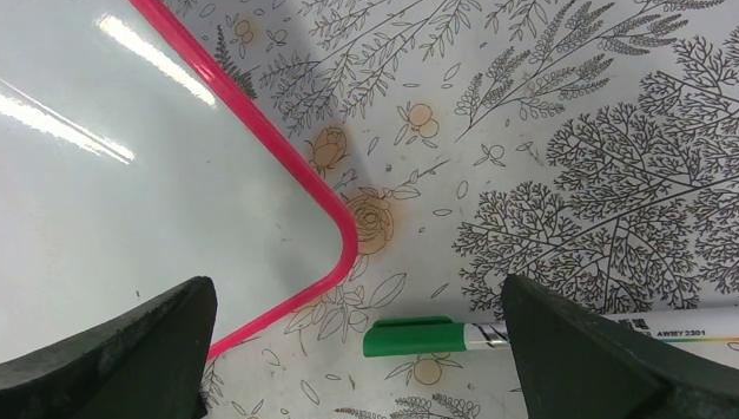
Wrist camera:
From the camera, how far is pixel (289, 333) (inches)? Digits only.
9.1
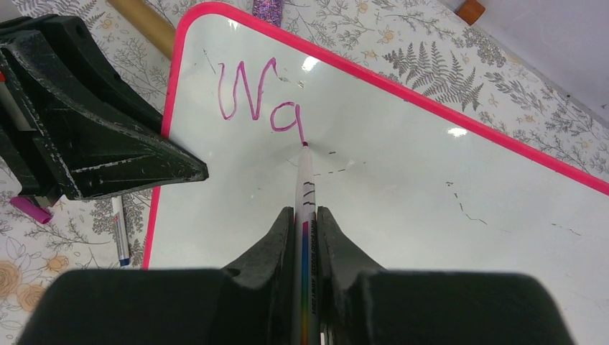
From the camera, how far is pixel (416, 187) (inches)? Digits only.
7.7
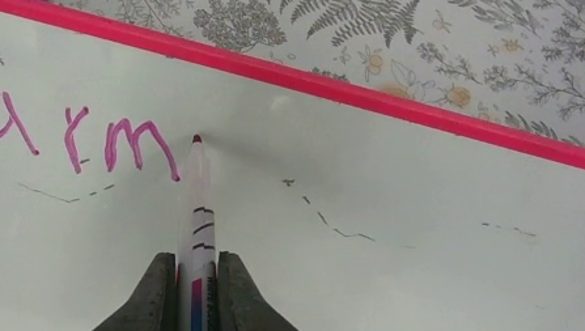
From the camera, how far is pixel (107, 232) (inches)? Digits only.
8.4
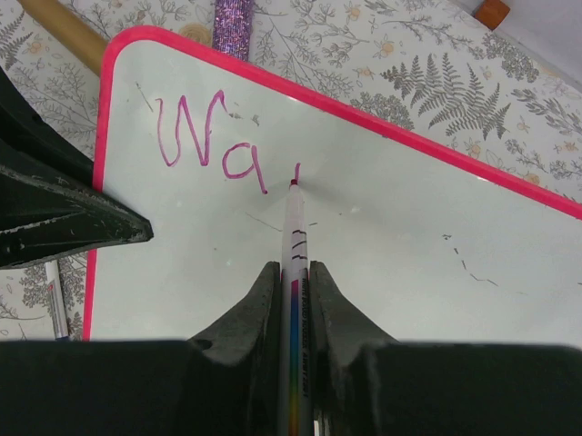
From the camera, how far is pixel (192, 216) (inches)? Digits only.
8.6
